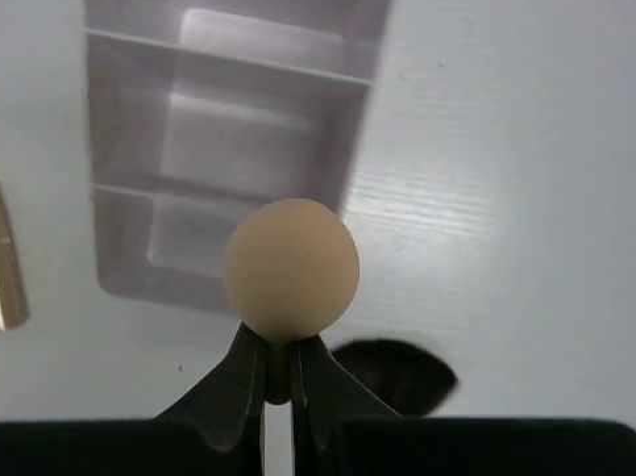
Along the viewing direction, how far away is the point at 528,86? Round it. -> 28 centimeters
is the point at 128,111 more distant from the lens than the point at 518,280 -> no
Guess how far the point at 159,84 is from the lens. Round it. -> 24 centimeters
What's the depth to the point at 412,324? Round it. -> 29 centimeters
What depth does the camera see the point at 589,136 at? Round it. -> 28 centimeters
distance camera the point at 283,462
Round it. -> 30 centimeters
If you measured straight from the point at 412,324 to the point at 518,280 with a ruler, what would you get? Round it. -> 6 centimeters
